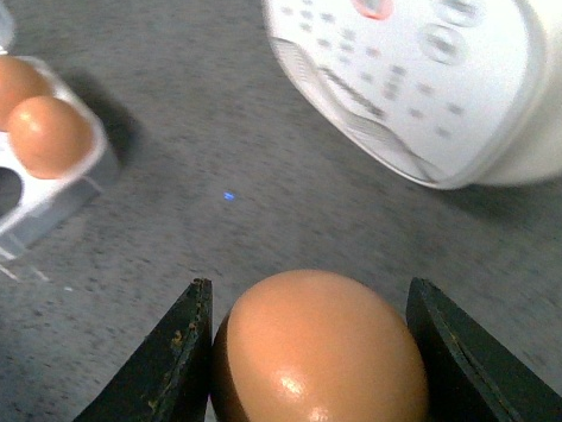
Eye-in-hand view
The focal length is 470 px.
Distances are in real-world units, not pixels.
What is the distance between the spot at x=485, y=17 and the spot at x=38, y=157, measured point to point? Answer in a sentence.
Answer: Going straight from the spot at x=485, y=17 to the spot at x=38, y=157 covers 21.1 centimetres.
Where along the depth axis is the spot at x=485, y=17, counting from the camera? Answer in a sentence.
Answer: From the lens, the spot at x=485, y=17 is about 15.9 centimetres away.
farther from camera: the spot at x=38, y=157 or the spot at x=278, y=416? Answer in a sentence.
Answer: Of the spot at x=38, y=157 and the spot at x=278, y=416, the more remote from the camera is the spot at x=38, y=157.
